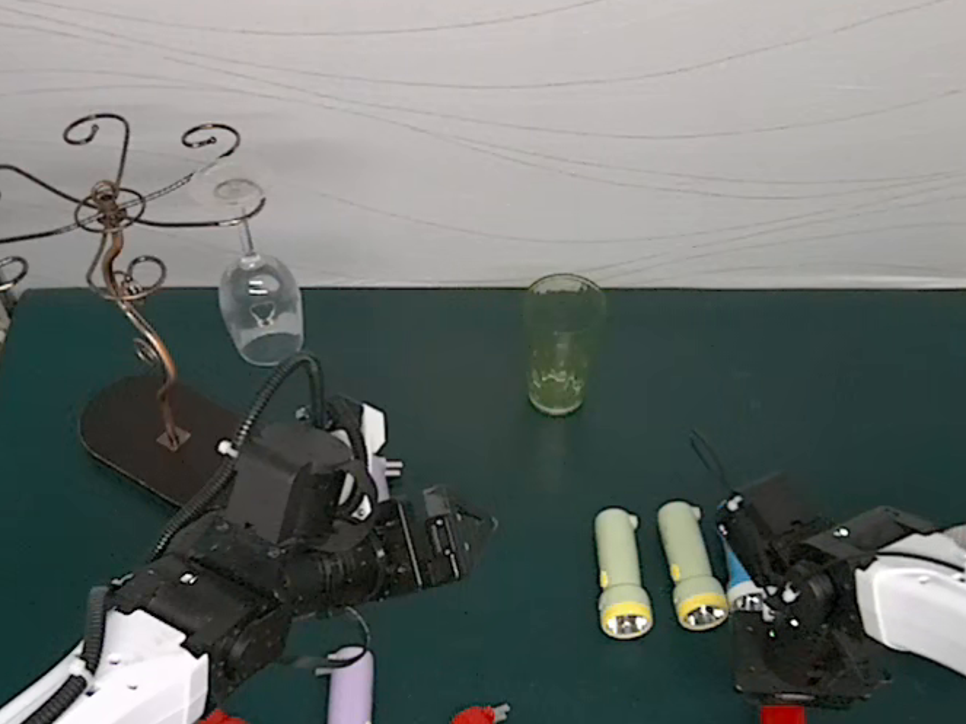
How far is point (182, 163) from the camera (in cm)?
90.5
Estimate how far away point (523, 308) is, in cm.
104.9
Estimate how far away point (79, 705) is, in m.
0.51
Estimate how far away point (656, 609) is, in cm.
96.2
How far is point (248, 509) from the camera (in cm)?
62.5
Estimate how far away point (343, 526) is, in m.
0.73
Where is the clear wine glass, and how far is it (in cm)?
(264, 296), 91.5 cm
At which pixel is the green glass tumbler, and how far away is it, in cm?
(564, 313), 107.0 cm
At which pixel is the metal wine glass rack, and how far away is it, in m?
(108, 211), 0.859 m
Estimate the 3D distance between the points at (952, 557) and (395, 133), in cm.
71.2
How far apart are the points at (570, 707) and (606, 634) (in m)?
0.08
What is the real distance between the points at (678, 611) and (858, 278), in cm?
49.7
